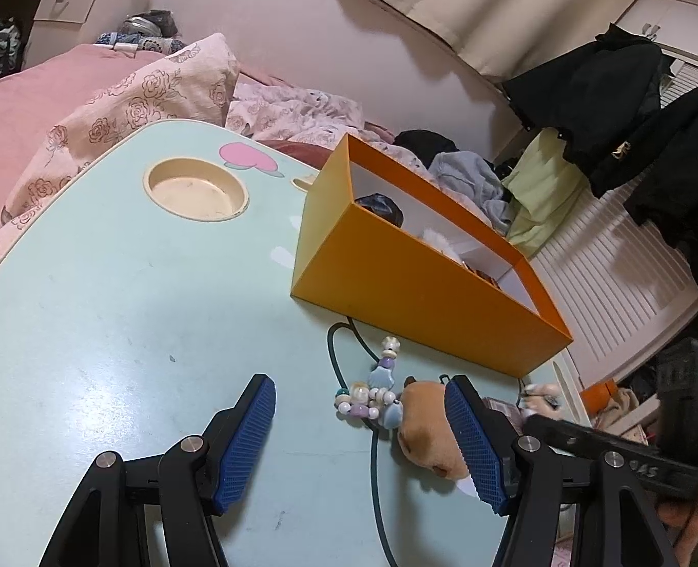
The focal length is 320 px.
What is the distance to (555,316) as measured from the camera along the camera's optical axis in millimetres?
250

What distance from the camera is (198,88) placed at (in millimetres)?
270

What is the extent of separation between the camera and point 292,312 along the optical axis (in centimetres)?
17.1

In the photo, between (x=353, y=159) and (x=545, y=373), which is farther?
(x=545, y=373)

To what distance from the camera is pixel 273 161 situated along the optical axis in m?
0.279

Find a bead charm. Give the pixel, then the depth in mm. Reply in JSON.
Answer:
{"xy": [373, 395], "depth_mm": 144}

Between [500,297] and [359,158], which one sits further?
[359,158]

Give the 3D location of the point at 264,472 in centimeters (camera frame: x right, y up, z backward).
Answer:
(-3.3, -7.3, -10.4)

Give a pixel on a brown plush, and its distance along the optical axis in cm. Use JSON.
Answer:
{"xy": [427, 438], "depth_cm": 12.9}

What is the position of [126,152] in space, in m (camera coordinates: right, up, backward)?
(-0.163, 0.098, -0.175)

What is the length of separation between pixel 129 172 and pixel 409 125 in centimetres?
136.2

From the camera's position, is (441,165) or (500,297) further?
(441,165)

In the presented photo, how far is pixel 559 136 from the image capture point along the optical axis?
86.0cm

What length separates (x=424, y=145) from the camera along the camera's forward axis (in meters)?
1.216

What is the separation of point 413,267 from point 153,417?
0.141 metres

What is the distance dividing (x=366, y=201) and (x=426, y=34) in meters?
1.279

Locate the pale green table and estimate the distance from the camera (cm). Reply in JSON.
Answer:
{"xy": [103, 315], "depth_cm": 10.5}

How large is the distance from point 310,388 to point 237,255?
0.087m

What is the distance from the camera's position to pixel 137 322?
114 millimetres

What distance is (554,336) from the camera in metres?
0.215
